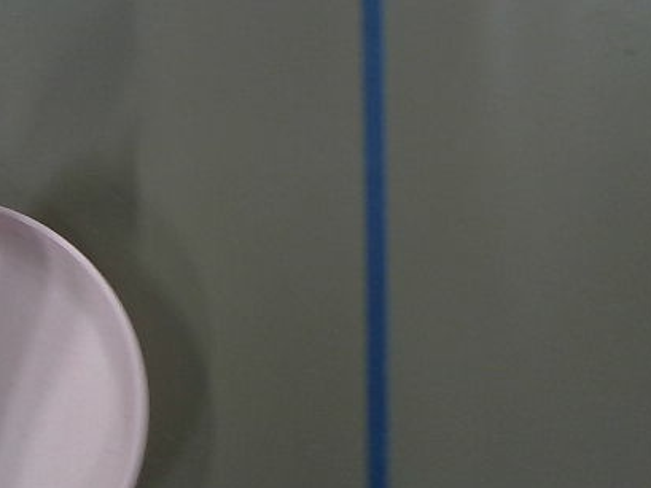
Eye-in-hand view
(1) How far is the spot at pixel x=48, y=463 away from the spot at pixel x=441, y=441? [mm]
Solution: Somewhere around 187 millimetres.
(2) What is the distance between the camera and the spot at pixel x=48, y=463? [mm]
Solution: It's 354 millimetres away.
(3) From this vantage point, how far off is the spot at pixel x=381, y=11? [mm]
Solution: The camera is 349 millimetres from the spot at pixel x=381, y=11.
